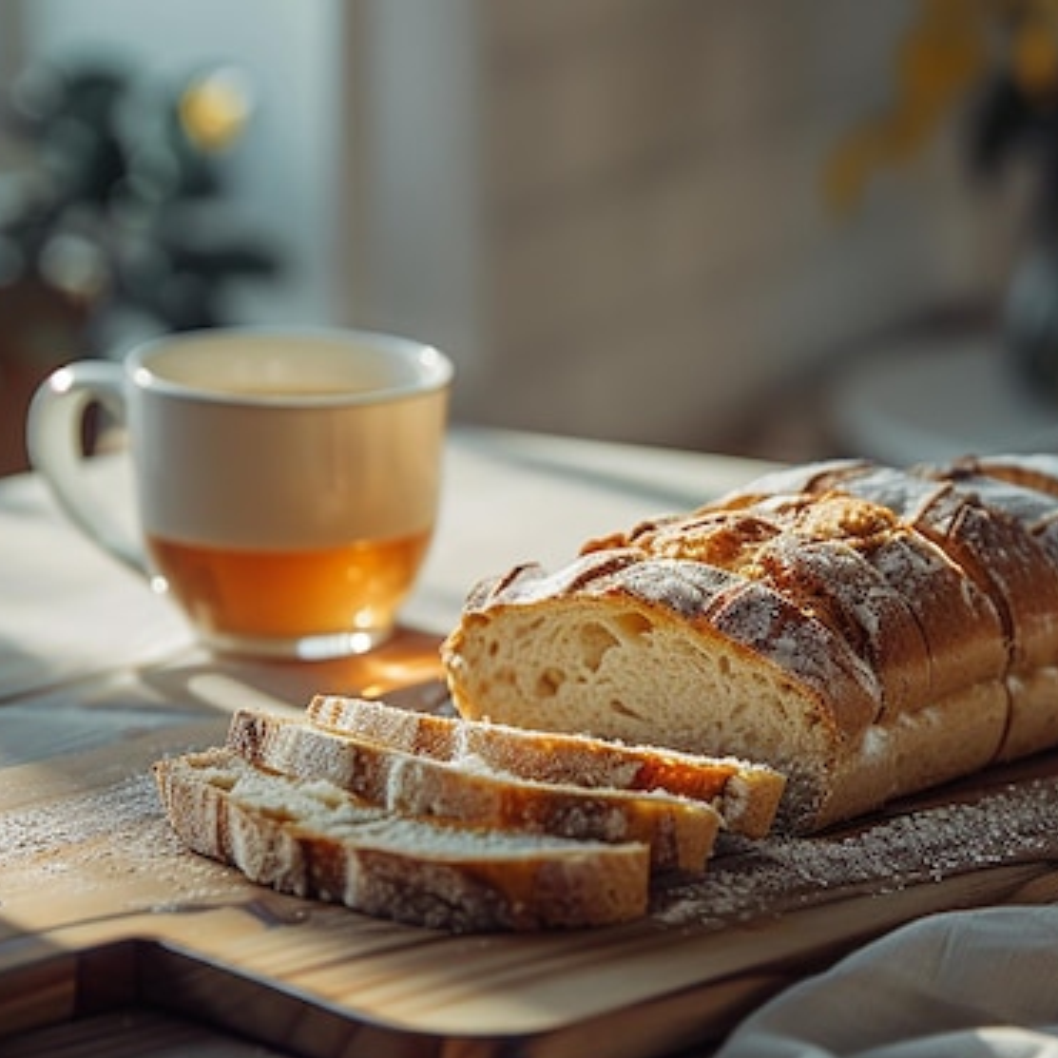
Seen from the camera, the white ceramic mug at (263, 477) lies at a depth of 1051 mm.
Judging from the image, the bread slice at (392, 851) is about 105 mm long.
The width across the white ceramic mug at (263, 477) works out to 86 mm.
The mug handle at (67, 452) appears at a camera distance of 1114 mm.
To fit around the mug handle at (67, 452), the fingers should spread 28 mm.
